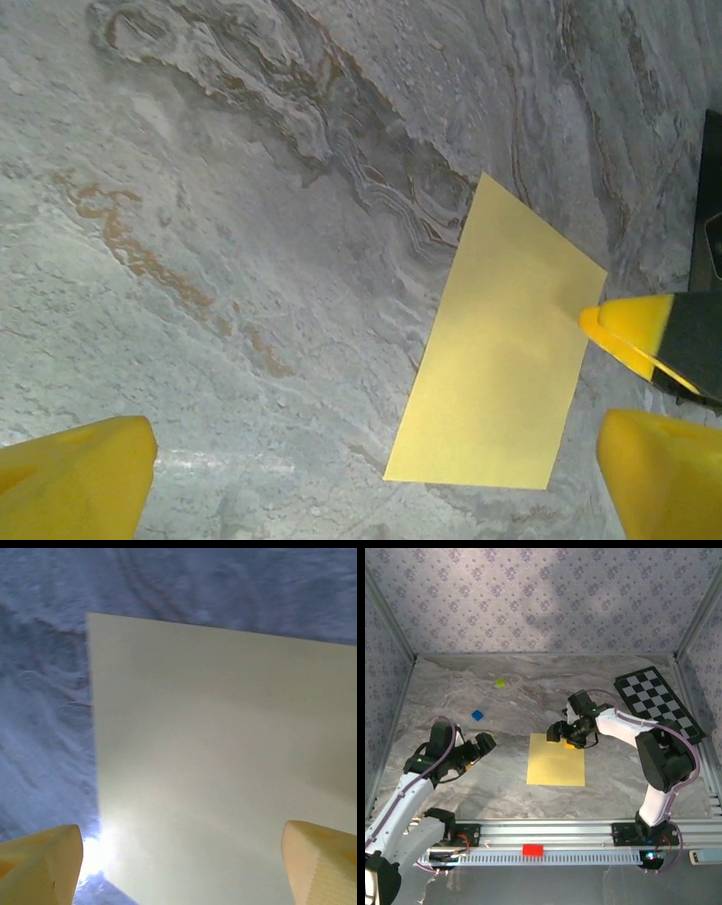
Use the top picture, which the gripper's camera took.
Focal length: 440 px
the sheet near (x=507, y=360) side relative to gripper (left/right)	Right.
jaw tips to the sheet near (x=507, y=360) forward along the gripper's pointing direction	0.19 meters.
